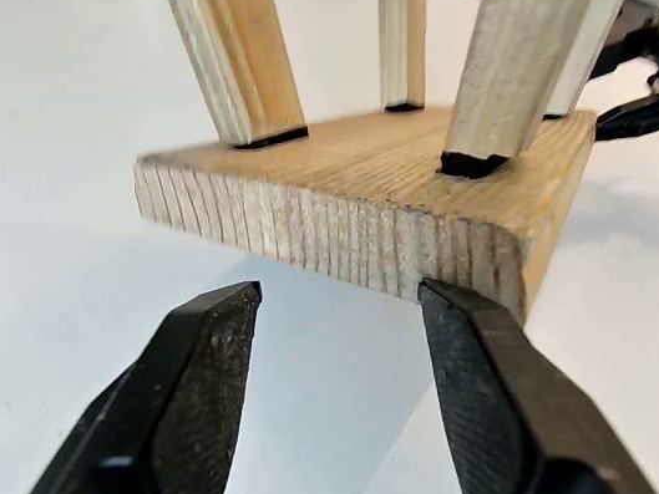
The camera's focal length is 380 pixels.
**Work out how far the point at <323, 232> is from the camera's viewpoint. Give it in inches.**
4.4 inches

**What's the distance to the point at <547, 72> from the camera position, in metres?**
0.102 metres

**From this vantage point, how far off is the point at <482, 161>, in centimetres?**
12.0 centimetres

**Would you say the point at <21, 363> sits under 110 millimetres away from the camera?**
No

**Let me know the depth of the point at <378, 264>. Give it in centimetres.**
10.7 centimetres

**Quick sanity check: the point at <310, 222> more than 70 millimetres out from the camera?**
Yes

